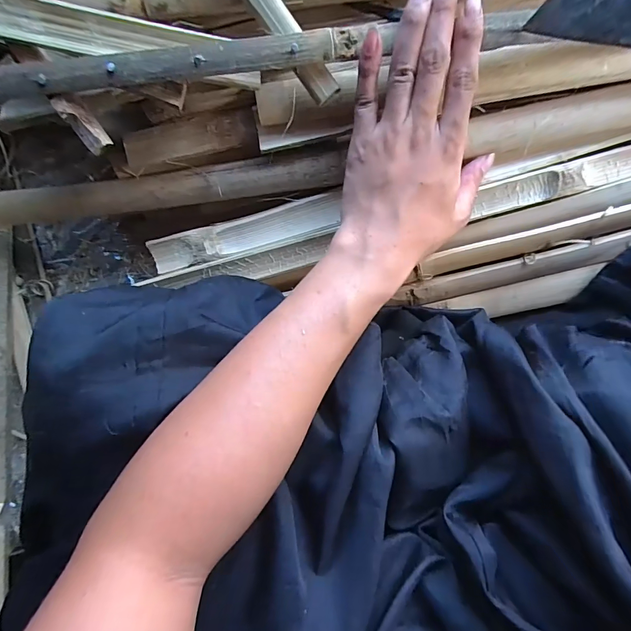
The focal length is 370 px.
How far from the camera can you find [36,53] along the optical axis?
25.3cm

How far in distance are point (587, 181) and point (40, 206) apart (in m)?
0.489

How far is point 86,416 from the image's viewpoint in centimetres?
23.8

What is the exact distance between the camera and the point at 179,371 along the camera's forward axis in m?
0.254

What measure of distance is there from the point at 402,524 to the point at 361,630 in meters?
0.091

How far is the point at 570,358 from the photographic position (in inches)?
11.89

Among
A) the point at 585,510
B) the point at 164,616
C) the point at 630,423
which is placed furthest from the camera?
the point at 630,423

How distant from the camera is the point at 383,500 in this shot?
0.268m

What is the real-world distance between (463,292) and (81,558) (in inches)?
13.65

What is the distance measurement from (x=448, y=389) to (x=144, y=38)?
336 millimetres

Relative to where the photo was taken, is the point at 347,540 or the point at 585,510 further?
the point at 347,540

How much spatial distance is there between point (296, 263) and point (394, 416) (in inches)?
6.16

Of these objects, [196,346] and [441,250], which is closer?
[196,346]

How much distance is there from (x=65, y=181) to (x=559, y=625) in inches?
23.48

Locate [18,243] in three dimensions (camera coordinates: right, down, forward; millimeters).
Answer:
(-324, -79, 404)

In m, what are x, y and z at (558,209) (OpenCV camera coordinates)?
(0.209, -0.091, 0.318)

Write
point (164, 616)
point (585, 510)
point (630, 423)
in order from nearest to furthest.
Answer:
point (164, 616) < point (585, 510) < point (630, 423)

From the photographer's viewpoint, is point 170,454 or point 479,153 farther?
point 479,153

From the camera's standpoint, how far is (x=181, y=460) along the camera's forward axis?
209 mm

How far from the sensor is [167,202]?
33.2cm

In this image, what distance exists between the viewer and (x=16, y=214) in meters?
0.362

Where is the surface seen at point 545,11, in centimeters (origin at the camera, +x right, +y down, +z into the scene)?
(14.1, -18.6, 22.7)

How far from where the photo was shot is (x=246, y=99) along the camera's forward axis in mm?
289
